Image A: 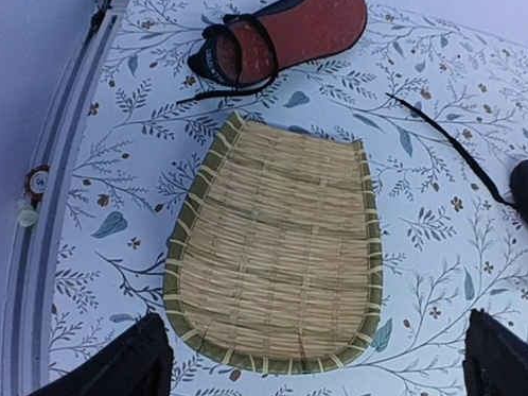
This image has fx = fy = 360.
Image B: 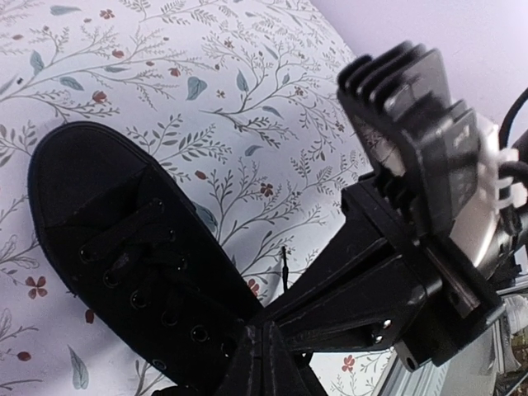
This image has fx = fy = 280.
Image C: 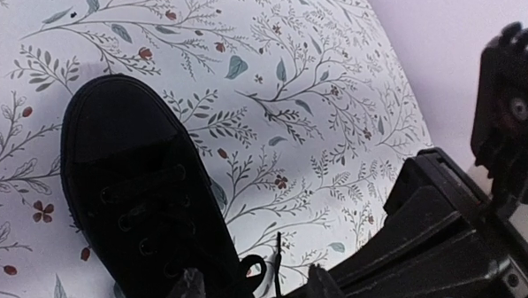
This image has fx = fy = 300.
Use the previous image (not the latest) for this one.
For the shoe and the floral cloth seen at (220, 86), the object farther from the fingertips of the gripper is the floral cloth.
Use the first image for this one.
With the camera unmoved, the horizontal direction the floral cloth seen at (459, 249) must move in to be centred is left.
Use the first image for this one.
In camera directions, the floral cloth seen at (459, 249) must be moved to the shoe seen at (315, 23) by 15.1 cm to the left, 24.3 cm up and 3.1 cm forward.
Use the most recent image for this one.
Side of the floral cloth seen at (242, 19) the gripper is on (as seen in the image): right
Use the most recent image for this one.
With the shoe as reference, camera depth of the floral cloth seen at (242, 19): farther.
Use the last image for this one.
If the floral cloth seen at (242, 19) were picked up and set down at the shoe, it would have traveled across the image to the left.
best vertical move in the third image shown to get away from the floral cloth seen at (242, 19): down
